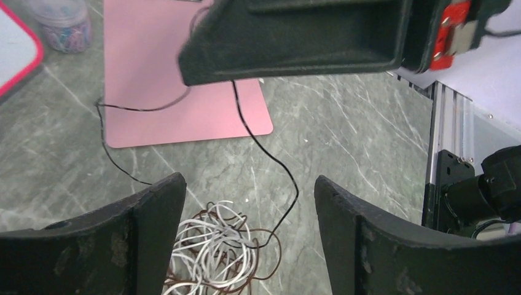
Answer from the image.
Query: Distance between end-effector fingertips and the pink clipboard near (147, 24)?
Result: 15.0 inches
